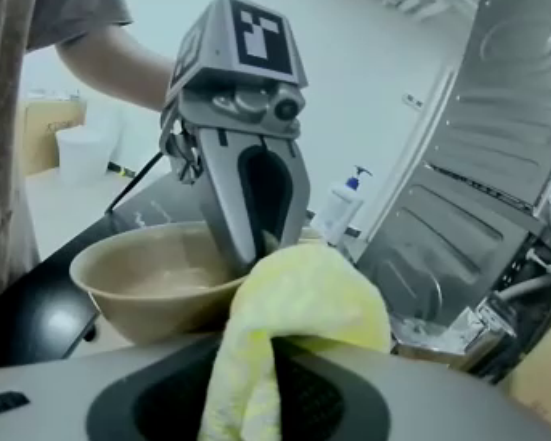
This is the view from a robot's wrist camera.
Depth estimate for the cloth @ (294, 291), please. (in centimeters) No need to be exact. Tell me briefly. The estimated depth of the cloth @ (294, 291) from the camera is 8 cm.
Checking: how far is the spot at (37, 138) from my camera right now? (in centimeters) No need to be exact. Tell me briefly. Along the camera's viewing axis, the spot at (37, 138) is 153 cm out.
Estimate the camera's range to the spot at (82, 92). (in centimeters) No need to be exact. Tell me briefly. From the lens, the spot at (82, 92) is about 181 cm away.
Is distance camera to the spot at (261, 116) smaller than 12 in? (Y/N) Y
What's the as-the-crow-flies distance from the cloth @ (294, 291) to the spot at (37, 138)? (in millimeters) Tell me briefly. Measured point to point, the cloth @ (294, 291) and the spot at (37, 138) are 2739 mm apart.
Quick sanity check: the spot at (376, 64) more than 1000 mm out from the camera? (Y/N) Y
